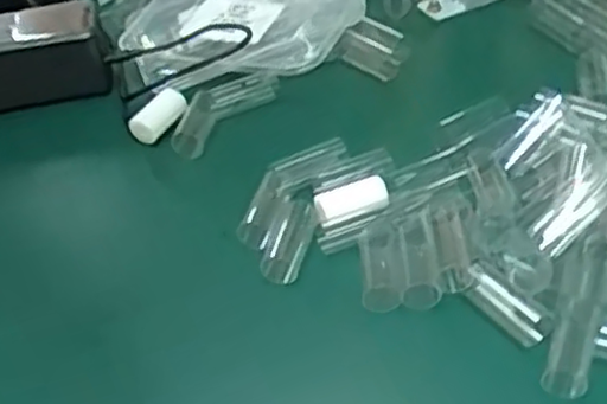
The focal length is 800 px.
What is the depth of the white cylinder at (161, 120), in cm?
54.9
